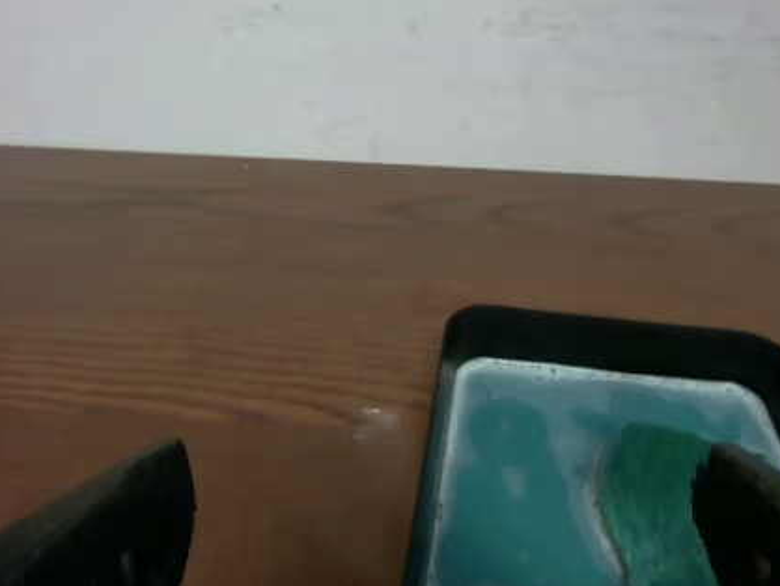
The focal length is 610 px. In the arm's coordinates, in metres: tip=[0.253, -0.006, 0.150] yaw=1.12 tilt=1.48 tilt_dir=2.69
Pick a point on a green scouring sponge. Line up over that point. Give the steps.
Green scouring sponge: pixel (655, 454)
Where the gripper would land: below the image
Error right in the image ~ 0.101 m
Error up in the image ~ 0.120 m
Image right, in the arm's axes = (cos(yaw), sin(yaw)) = (cos(1.12), sin(1.12)) = (0.436, 0.900)
Image up, in the arm's axes = (-sin(yaw), cos(yaw)) = (-0.900, 0.436)
Move = error right * image right + error up * image up = 0.101 * (0.436, 0.900) + 0.120 * (-0.900, 0.436) = (-0.064, 0.143) m
Target = tip + move = (0.253, -0.006) + (-0.064, 0.143) = (0.189, 0.137) m
Distance to move = sqrt((-0.064)**2 + 0.143**2) = 0.157 m
Lined up before moving (within 0.02 m)? 0.157 >= 0.02, so no
